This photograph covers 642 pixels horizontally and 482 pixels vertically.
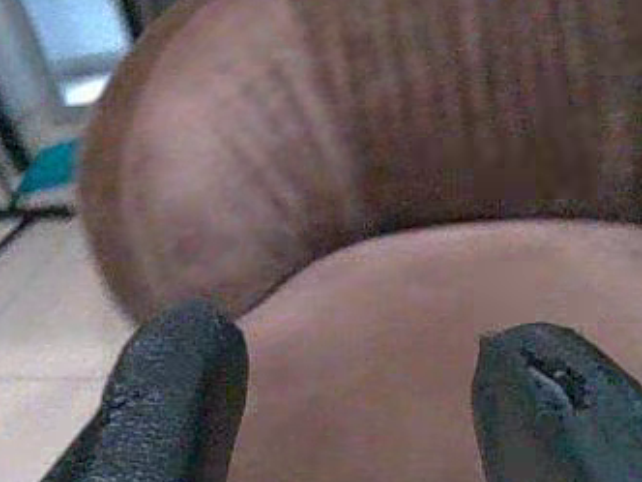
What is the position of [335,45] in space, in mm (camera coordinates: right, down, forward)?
(16, -222, 920)

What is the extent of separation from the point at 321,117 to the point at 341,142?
3.7 centimetres

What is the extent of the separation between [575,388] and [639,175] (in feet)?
2.787

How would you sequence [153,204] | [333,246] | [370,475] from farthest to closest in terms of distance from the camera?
[333,246] > [153,204] > [370,475]

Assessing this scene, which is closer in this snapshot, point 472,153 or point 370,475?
point 370,475

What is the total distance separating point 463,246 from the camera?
0.913 m

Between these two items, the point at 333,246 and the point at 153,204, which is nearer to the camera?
the point at 153,204

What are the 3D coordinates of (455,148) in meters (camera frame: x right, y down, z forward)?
(0.154, -0.105, 0.922)

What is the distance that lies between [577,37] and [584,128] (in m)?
0.096

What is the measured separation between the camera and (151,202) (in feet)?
2.721

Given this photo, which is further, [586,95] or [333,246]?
[333,246]

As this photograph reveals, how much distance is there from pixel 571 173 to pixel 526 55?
0.456ft

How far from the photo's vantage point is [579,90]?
861mm

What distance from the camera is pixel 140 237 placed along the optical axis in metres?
0.827

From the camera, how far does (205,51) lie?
2.920 ft

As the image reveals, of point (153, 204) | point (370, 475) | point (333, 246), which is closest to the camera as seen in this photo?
point (370, 475)

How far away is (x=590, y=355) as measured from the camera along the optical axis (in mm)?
85

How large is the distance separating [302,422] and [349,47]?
1.450ft

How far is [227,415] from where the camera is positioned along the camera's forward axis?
3.27 inches

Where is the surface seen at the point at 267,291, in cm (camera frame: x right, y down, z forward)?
(-6.3, 6.0, 93.3)

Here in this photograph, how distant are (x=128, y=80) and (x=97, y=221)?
6.45 inches

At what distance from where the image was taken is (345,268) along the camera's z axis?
0.936 meters

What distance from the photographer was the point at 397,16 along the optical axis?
90.7 cm
